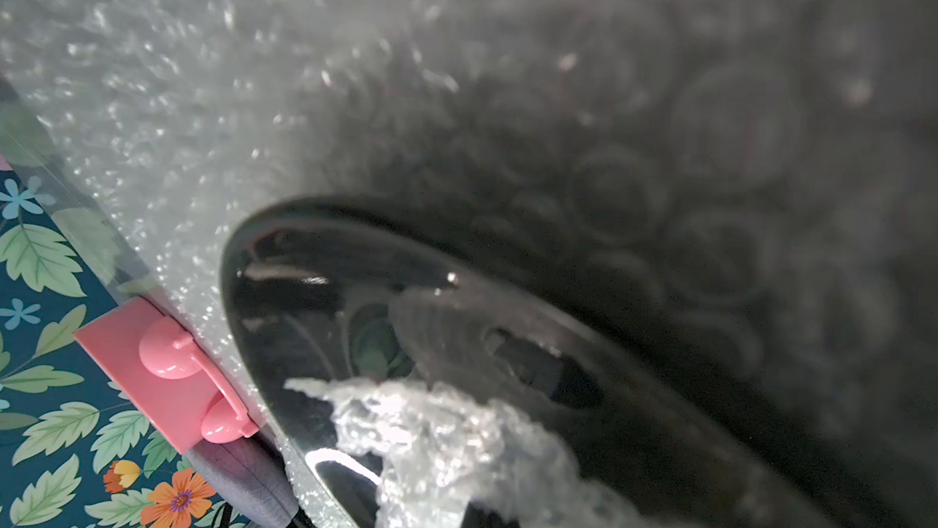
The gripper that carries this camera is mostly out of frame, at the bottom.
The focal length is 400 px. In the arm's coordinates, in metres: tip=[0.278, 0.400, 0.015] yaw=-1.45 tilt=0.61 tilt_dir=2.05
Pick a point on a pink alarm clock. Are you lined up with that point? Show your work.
Pink alarm clock: at (169, 369)
Where the gripper would land if it went straight down: (499, 475)
Error right in the image ~ -0.224 m
Error up in the image ~ -0.087 m (measured in the arm's xy plane; from this camera angle, the point appears above the landing spot)
Image right, in the arm's axes = (cos(yaw), sin(yaw)) = (cos(-1.45), sin(-1.45)) = (0.121, -0.993)
Image up, in the arm's axes = (-sin(yaw), cos(yaw)) = (0.993, 0.121)
Move = error right * image right + error up * image up = -0.224 * (0.121, -0.993) + (-0.087) * (0.993, 0.121) = (-0.113, 0.212) m
New position = tip + move = (0.278, 0.400) + (-0.113, 0.212) = (0.165, 0.612) m
Distance to move = sqrt((-0.113)**2 + 0.212**2) = 0.240 m
Lined up (within 0.02 m)? 0.240 >= 0.02, so no
